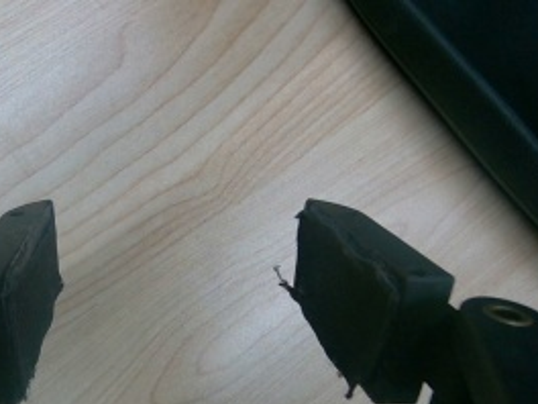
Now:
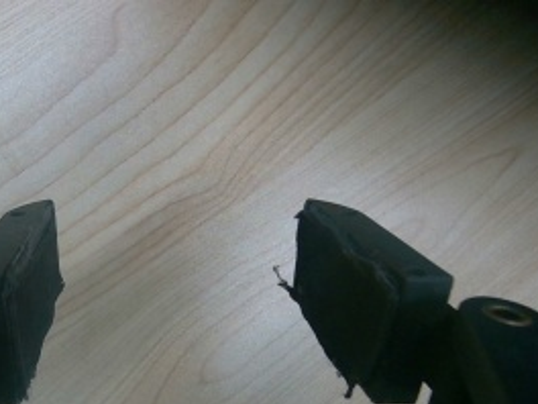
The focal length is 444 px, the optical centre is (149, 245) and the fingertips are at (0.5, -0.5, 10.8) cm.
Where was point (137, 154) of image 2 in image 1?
[140, 159]
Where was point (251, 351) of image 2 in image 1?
[245, 344]
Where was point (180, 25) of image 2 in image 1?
[181, 41]
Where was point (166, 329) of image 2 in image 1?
[164, 323]
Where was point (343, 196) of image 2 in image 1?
[335, 199]
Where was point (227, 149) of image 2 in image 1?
[224, 156]
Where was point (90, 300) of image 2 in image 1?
[94, 295]
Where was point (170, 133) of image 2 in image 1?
[171, 140]
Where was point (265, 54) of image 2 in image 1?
[260, 69]
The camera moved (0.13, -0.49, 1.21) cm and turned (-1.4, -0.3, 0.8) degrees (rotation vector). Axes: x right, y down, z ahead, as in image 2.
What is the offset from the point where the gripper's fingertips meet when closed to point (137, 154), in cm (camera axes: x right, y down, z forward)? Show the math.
In image 1: (140, 159)
Lens distortion: small
Corrected for the turn = (140, 159) rotated by (1.4, 0.3, -0.8) degrees = (141, 148)
Parallax in y = 148 - 154 = -6 px, too small to triangulate
Depth ≈ 16.5 cm
Right of the camera = (x - centre x) * depth / focal length = (137 - 149) * 16.5 / 444 = -0.4 cm
Down from the camera = (y - centre y) * depth / focal length = (154 - 245) * 16.5 / 444 = -3.4 cm
Offset = (right, down, depth) - fingertips = (-0.4, -3.4, 16.5) - (0.5, -0.5, 10.8) = (-0.9, -2.9, 5.7) cm
Between the fingers? no
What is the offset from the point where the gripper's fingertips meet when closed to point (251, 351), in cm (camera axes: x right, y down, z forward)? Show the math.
In image 1: (245, 344)
Lens distortion: small
Corrected for the turn = (245, 344) rotated by (1.4, 0.3, -0.8) degrees = (248, 331)
Parallax in y = 331 - 351 = -20 px
Pixels from centre = 331 - 245 = 86 px
Depth = (focal length * move down - pixels from centre * move ahead) / parallax = (444 * (-0.49) - 86 * 1.21) / (-20) = (-217.56 - 104.06) / (-20) = -321.62 / (-20) = 16.1 cm
Right of the camera = (x - centre x) * depth / focal length = (251 - 149) * 16.1 / 444 = 3.7 cm
Down from the camera = (y - centre y) * depth / focal length = (351 - 245) * 16.1 / 444 = 3.8 cm
Offset = (right, down, depth) - fingertips = (3.7, 3.8, 16.1) - (0.5, -0.5, 10.8) = (3.2, 4.3, 5.3) cm
Between the fingers? no
